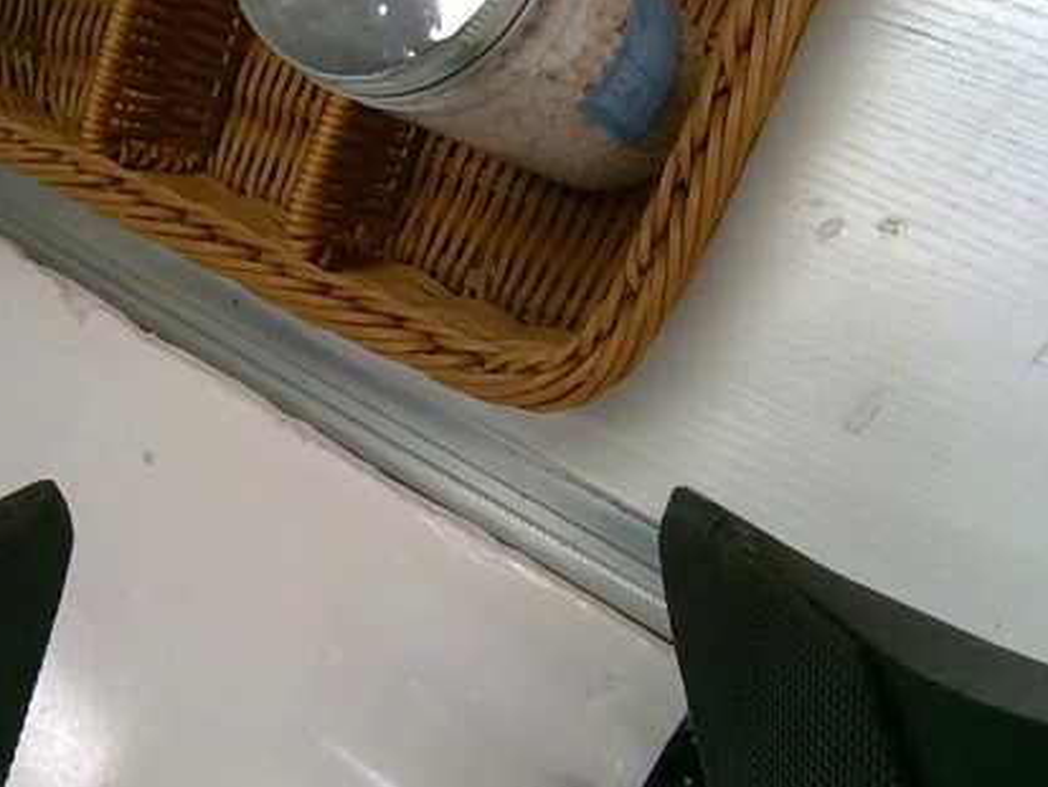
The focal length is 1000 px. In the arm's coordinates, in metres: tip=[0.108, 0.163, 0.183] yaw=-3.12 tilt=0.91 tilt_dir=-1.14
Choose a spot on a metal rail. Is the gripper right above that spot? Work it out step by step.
Metal rail: pixel (430, 458)
Where the gripper would land: (645, 412)
Gap right in the image ≈ -0.073 m
Gap up in the image ≈ -0.018 m
Image right, in the arm's axes = (cos(yaw), sin(yaw)) = (cos(-3.12), sin(-3.12)) = (-1.000, -0.022)
Image up, in the arm's axes = (-sin(yaw), cos(yaw)) = (0.022, -1.000)
Move = gap right * image right + gap up * image up = -0.073 * (-1.000, -0.022) + (-0.018) * (0.022, -1.000) = (0.073, 0.020) m
Target = tip + move = (0.108, 0.163) + (0.073, 0.020) = (0.181, 0.183) m
Distance to move = sqrt(0.073^2 + 0.020^2) = 0.076 m
Lined up (within 0.02 m)? 0.076 >= 0.02, so no
